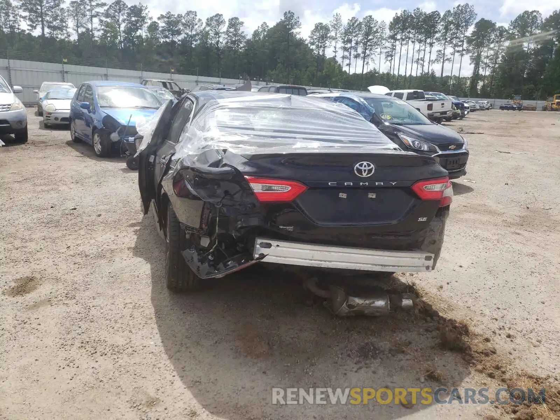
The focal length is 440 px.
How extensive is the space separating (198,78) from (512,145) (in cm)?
3063

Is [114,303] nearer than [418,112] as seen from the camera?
Yes

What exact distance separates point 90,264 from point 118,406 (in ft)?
6.52

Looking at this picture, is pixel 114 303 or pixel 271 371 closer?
pixel 271 371

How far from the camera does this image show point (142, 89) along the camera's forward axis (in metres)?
10.1

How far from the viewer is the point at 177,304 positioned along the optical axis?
3342 millimetres

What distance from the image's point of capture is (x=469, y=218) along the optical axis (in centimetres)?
602

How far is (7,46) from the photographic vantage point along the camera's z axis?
53.0 metres

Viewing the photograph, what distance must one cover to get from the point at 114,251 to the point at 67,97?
41.2 ft

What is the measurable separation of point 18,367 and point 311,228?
1.90 m

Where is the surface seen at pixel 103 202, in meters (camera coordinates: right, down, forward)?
(-2.38, -0.10, 5.91)

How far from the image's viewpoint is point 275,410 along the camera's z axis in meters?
2.30

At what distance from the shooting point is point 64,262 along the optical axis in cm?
402

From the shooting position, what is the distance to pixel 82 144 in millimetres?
10773

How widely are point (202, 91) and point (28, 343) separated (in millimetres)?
2681

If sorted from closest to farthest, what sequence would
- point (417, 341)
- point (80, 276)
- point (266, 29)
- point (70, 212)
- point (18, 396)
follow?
point (18, 396)
point (417, 341)
point (80, 276)
point (70, 212)
point (266, 29)

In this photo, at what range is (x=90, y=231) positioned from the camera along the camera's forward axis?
190 inches

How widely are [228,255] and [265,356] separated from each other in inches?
26.2

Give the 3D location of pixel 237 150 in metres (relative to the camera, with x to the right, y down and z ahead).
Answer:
(-0.28, -0.39, 2.89)

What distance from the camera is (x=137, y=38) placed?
68125 millimetres

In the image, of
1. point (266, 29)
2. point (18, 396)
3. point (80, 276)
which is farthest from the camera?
point (266, 29)

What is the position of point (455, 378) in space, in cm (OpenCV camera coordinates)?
(103, 99, 259)
